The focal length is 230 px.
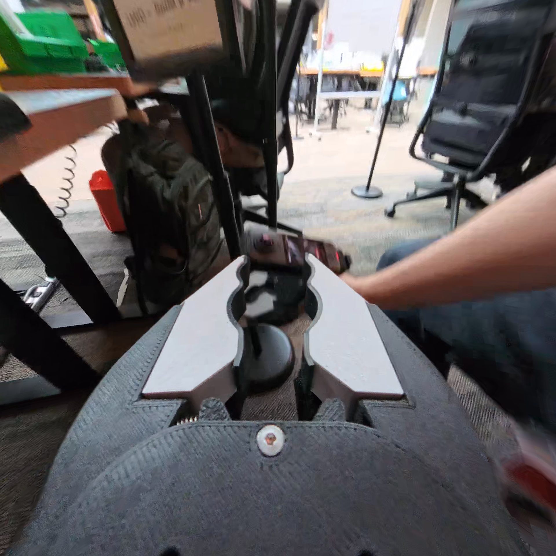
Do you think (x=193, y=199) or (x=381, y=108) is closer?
(x=193, y=199)

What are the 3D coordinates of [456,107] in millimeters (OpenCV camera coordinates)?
(888, -850, 1162)

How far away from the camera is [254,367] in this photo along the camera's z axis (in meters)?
0.742

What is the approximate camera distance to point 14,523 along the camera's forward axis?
19.82 inches

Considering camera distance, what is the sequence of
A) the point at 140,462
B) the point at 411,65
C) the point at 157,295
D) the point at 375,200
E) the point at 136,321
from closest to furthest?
the point at 140,462 < the point at 157,295 < the point at 136,321 < the point at 375,200 < the point at 411,65

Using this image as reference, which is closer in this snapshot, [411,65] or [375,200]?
[375,200]

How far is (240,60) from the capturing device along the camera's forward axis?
0.797 ft

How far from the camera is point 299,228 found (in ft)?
4.810

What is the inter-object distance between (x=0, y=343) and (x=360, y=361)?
827 millimetres

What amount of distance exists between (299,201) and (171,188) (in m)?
1.310

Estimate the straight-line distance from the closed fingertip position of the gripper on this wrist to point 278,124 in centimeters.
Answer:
106.8

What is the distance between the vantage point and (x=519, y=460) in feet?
1.290

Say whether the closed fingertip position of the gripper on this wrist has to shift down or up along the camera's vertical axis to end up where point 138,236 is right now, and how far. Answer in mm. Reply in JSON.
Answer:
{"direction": "up", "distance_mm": 100}

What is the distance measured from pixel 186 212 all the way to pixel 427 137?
1474 millimetres

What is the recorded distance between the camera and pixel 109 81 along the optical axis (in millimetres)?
438

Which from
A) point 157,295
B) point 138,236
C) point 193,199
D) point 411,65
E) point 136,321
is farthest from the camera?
point 411,65

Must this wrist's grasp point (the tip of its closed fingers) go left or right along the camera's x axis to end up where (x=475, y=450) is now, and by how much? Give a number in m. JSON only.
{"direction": "right", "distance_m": 0.045}

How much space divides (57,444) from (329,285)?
35.36 inches

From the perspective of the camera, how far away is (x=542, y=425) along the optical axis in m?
0.267

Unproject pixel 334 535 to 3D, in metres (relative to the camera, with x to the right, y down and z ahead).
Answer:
(0.009, 0.042, 0.038)

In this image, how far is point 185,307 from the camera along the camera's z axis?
0.092 metres

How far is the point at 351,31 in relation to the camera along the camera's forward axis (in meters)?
2.899

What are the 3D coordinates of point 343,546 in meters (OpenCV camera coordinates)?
(0.010, 0.043, 0.038)

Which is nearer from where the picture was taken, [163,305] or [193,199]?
[193,199]

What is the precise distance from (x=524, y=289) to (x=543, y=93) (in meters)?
1.332

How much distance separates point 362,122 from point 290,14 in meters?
4.285

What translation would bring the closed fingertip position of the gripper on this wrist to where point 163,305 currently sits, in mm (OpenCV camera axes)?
(-459, 124, 786)
